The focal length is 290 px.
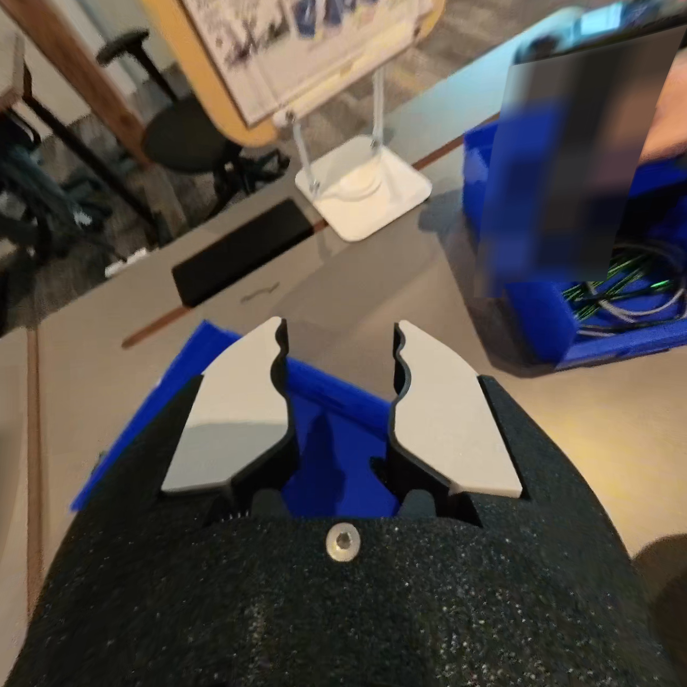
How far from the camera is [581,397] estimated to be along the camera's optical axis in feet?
0.999

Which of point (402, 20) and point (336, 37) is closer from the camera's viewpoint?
point (336, 37)

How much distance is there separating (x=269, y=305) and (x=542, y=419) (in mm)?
377

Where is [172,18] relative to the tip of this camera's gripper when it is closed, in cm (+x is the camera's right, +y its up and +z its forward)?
(-15.8, 29.2, 12.4)

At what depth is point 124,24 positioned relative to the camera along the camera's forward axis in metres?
2.359

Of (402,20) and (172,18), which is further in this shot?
(402,20)

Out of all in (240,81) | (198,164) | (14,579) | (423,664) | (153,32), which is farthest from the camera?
(153,32)

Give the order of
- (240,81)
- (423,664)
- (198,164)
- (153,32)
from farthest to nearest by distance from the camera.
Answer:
(153,32)
(198,164)
(240,81)
(423,664)

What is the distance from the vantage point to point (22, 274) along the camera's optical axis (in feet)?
6.032

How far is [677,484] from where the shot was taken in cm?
26.1

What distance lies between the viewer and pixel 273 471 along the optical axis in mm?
68

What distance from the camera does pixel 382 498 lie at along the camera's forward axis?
306 millimetres

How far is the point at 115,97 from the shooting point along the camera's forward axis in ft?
5.610

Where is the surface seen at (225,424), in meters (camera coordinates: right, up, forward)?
(-0.030, -0.021, 0.074)

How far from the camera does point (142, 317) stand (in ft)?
1.610

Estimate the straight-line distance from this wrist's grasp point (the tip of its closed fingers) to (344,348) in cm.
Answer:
24.5

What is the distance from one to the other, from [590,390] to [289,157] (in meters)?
1.876

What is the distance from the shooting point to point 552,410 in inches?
12.03

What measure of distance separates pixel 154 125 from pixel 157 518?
1.741 metres

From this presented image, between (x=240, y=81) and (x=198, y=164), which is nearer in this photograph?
(x=240, y=81)

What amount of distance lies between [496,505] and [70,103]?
160.75 inches

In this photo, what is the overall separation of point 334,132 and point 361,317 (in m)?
1.836

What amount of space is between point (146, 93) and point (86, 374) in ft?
11.086

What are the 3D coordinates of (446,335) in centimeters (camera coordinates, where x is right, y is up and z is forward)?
(13.0, 1.0, 36.4)

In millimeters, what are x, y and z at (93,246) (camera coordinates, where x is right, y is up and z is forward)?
(-1563, 607, 1800)

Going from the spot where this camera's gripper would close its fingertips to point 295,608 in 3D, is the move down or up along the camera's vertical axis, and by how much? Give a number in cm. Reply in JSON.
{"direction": "down", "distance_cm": 4.8}

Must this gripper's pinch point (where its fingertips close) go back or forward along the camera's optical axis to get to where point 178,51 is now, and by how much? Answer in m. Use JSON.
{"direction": "forward", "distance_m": 0.138}
